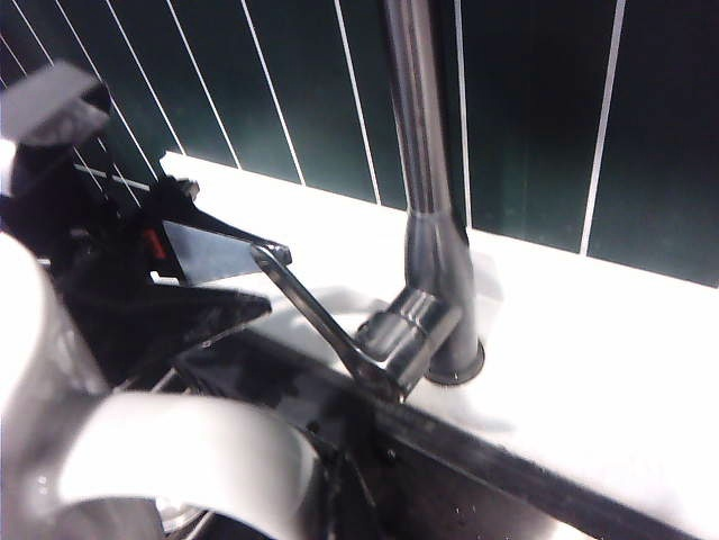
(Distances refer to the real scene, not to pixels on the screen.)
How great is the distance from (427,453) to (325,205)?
20.1cm

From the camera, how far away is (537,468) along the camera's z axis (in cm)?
30.0

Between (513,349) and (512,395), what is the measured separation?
0.037 m

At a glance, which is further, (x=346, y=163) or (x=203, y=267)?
(x=346, y=163)

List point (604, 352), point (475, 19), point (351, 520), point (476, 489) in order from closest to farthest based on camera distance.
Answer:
point (351, 520)
point (475, 19)
point (476, 489)
point (604, 352)

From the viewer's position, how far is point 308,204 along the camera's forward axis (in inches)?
16.33

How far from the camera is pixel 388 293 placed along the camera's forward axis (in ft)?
1.366

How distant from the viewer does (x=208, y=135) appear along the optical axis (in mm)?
440

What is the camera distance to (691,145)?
9.95 inches

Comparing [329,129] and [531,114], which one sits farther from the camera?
[329,129]

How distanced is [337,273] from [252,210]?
99 millimetres

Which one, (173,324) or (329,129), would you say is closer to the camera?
(173,324)

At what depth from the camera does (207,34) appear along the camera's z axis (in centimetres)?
35.6

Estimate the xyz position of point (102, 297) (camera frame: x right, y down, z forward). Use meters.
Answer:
(-0.119, 0.013, 0.232)

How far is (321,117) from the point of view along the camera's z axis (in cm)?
35.3

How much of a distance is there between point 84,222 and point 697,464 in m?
0.357

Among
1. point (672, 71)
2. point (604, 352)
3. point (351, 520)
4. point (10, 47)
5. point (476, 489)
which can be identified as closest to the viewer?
point (351, 520)

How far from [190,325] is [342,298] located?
19.5cm

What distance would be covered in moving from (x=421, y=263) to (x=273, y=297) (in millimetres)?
196

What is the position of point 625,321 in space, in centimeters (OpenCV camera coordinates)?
(17.3, 3.5, 34.3)

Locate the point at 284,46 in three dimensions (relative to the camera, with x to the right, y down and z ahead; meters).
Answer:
(-0.052, -0.141, 0.327)

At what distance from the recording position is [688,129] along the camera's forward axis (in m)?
0.249

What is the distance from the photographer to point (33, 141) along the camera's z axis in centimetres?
20.2
